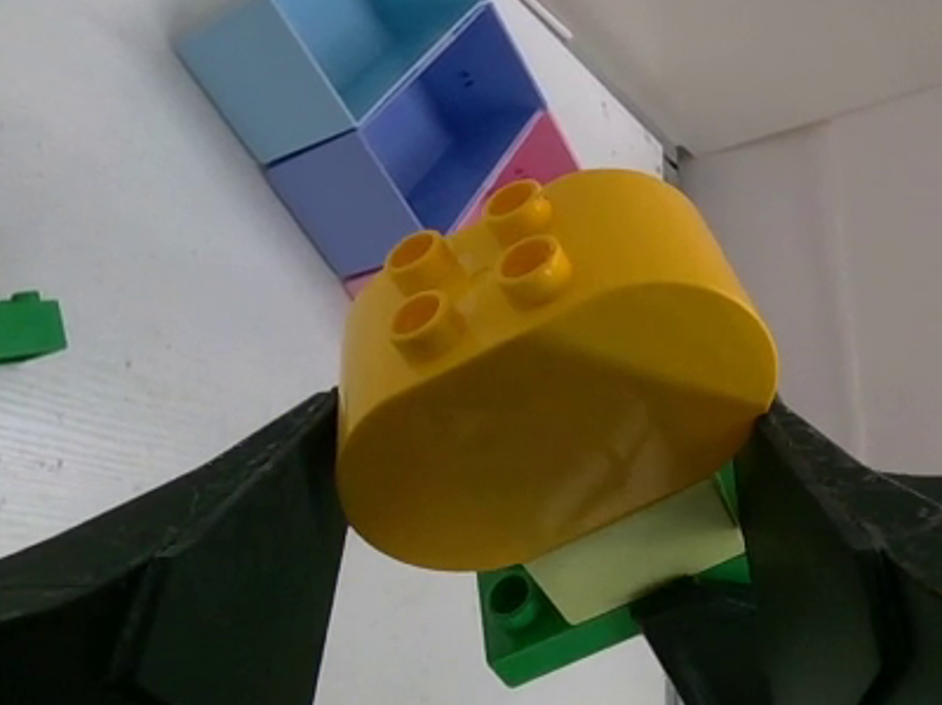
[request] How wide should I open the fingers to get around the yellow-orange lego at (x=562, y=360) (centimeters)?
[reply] approximately 5.8 centimeters
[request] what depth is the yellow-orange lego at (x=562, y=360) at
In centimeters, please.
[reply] approximately 11.8 centimeters
